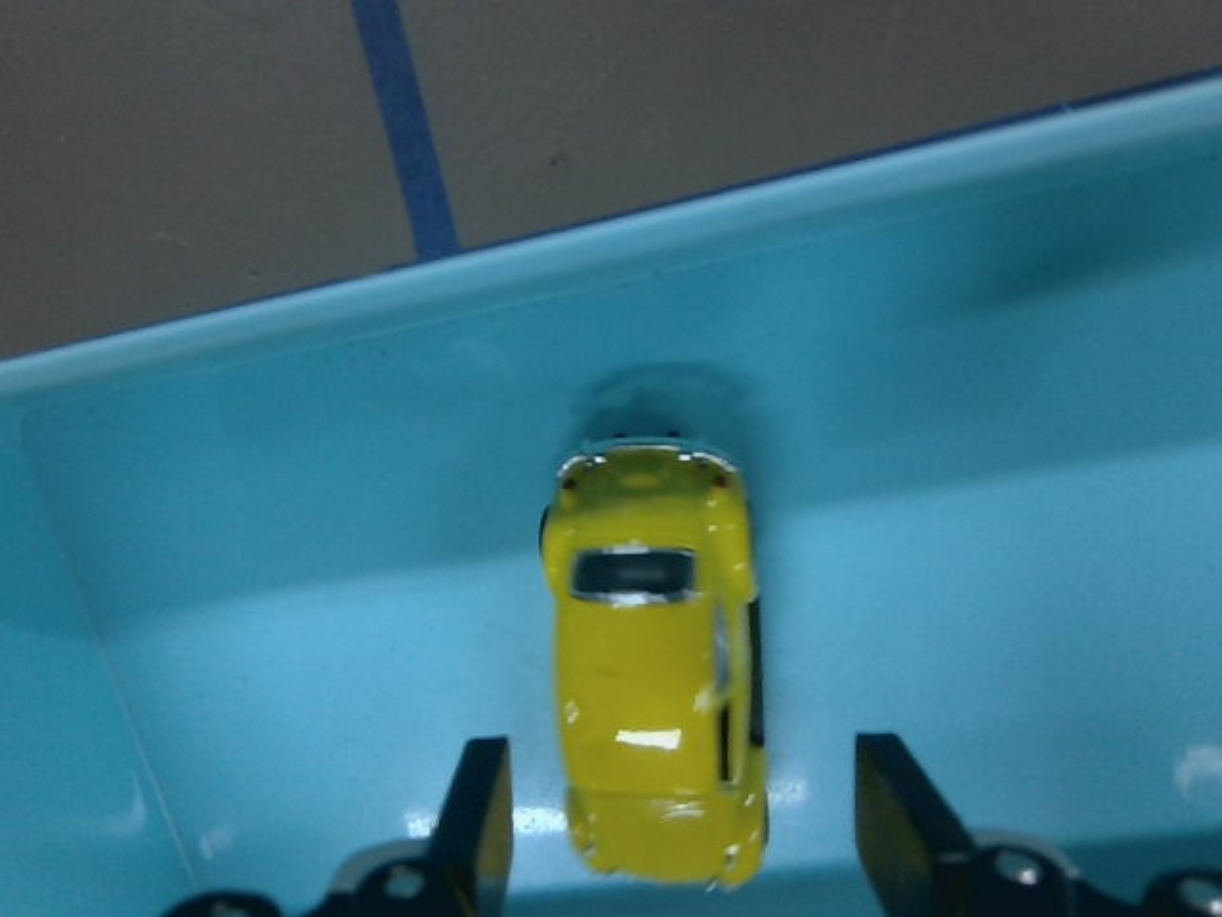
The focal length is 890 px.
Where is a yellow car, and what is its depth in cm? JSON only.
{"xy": [646, 526], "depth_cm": 17.7}
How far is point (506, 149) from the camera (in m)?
0.197
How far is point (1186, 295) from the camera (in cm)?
18.3
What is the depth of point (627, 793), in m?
0.189
